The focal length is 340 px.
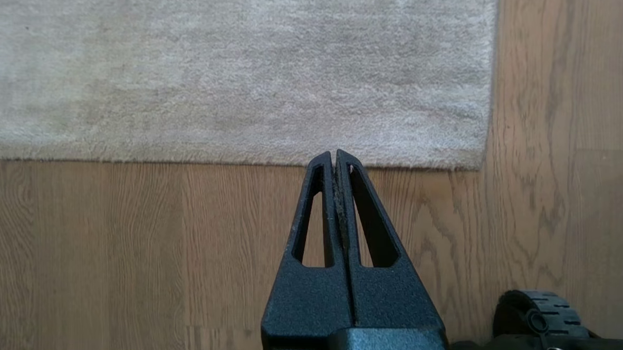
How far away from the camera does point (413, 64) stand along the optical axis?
0.54m

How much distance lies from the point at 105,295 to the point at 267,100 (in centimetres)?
43.4

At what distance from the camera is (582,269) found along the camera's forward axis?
56.6 cm

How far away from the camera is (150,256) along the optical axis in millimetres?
570

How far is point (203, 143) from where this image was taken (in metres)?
0.55

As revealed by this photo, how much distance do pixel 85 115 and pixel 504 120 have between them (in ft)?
2.22

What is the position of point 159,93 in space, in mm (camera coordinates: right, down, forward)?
(-245, -131, 543)

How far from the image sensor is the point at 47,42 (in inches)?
21.12

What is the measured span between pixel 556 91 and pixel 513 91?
0.07 m

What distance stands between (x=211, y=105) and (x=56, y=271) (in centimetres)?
39.6

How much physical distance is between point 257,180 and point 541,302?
449 millimetres

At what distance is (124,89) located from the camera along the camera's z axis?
542 millimetres

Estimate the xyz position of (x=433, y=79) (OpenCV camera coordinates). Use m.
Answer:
(0.190, -0.149, 0.540)

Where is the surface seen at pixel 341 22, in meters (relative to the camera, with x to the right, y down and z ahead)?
(0.046, -0.237, 0.535)

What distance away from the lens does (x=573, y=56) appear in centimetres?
54.6

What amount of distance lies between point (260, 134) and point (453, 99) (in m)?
0.31

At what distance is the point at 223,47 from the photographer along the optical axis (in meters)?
0.54

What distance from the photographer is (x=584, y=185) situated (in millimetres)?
558
